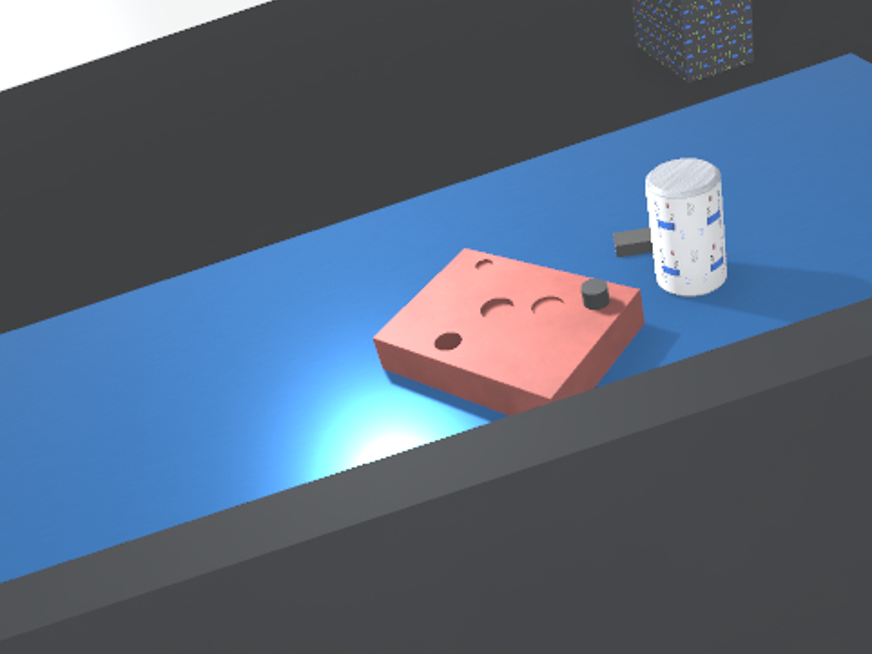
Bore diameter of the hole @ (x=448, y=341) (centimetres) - 2.7cm
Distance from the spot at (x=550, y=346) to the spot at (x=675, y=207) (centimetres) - 17.2cm
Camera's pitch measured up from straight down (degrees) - 52 degrees
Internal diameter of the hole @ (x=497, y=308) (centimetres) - 3.3cm
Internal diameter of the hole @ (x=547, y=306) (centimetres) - 3.1cm
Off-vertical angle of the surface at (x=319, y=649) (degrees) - 0 degrees
